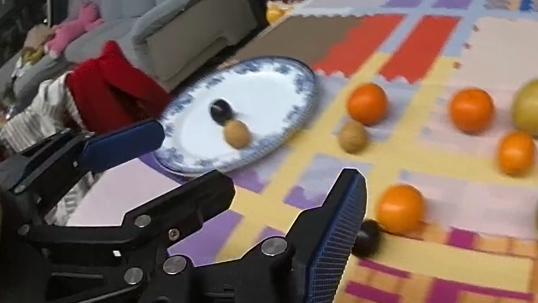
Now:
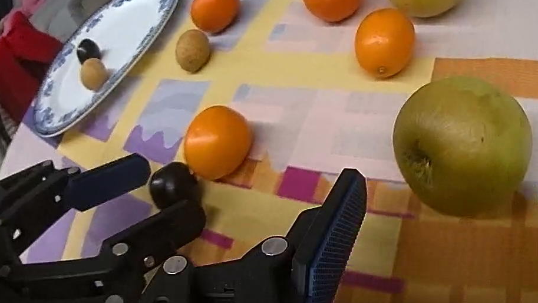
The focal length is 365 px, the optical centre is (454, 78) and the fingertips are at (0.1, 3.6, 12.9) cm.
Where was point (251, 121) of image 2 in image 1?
[423, 197]
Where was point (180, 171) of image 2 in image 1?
[372, 226]
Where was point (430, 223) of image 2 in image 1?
out of view
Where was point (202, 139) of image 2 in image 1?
[394, 207]
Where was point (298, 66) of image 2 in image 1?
[448, 162]
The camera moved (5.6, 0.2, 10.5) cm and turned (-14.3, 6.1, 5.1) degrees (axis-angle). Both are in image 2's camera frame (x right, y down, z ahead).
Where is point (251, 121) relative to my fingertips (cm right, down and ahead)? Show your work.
Same point in image 1: (423, 197)
Lens distortion: too large to triangulate
Depth: about 17.1 cm
Right of the camera: about -10.8 cm
Down from the camera: about 2.3 cm
From the fingertips = (right, down, depth) - fingertips = (-10.8, 2.3, 17.1) - (0.1, 3.6, 12.9) = (-10.9, -1.3, 4.2) cm
Between the fingers? no
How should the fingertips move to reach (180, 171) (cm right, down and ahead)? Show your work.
Same point in image 1: (372, 226)
Lens distortion: too large to triangulate
Depth: about 12.8 cm
Right of the camera: about -12.5 cm
Down from the camera: about 4.3 cm
From the fingertips = (right, down, depth) - fingertips = (-12.5, 4.3, 12.8) - (0.1, 3.6, 12.9) = (-12.6, 0.7, -0.1) cm
Between the fingers? no
